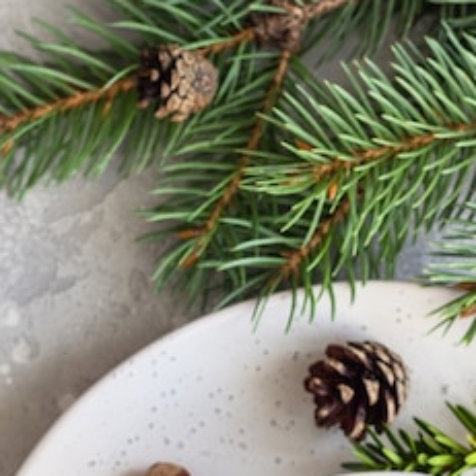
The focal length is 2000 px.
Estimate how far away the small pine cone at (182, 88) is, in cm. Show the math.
Edge pixels: (136, 84), (218, 84)
Real size ≈ 2.3 cm
Apparent size = 218 − 136 = 82 px
Distance = focal length × real size / apparent size = 2000 × 2.3 / 82 = 56.1 cm
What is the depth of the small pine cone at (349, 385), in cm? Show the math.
Edge pixels: (303, 383), (408, 383)
Real size ≈ 3.0 cm
Apparent size = 408 − 303 = 105 px
Distance = focal length × real size / apparent size = 2000 × 3.0 / 105 = 57.1 cm
